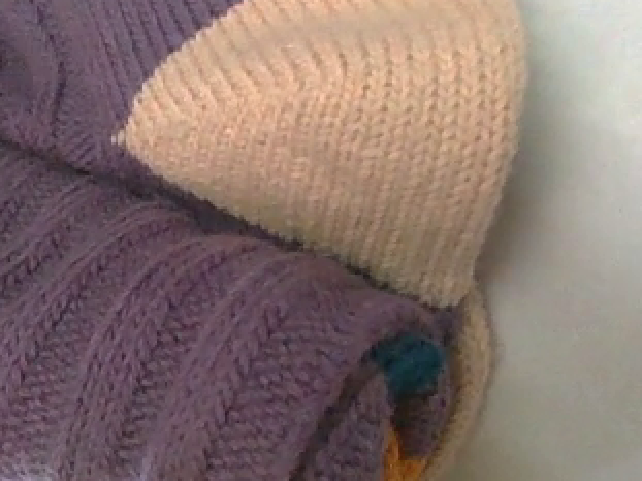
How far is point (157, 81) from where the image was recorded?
0.310ft

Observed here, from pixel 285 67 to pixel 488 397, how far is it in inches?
1.71

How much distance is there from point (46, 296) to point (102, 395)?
0.015 metres

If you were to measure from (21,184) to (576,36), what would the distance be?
6.8cm

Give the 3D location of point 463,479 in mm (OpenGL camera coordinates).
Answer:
(17, -29, -98)

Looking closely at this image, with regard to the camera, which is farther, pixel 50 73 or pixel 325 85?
pixel 50 73

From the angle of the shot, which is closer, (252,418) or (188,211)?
(252,418)

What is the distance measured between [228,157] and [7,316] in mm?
31

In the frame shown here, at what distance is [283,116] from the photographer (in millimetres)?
85

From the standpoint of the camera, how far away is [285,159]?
8.6 centimetres

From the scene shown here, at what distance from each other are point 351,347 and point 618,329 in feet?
0.098

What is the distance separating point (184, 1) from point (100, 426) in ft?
0.162

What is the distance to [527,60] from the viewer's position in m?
0.084

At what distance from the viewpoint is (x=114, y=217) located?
0.093 m

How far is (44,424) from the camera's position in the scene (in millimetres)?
81

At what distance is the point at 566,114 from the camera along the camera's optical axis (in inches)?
3.28

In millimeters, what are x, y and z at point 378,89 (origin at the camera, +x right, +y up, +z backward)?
(5, 15, -81)

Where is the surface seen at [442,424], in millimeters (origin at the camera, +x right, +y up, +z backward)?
(13, -21, -91)

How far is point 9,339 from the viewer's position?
0.282 feet

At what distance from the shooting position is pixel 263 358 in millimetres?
74

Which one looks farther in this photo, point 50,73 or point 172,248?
point 50,73
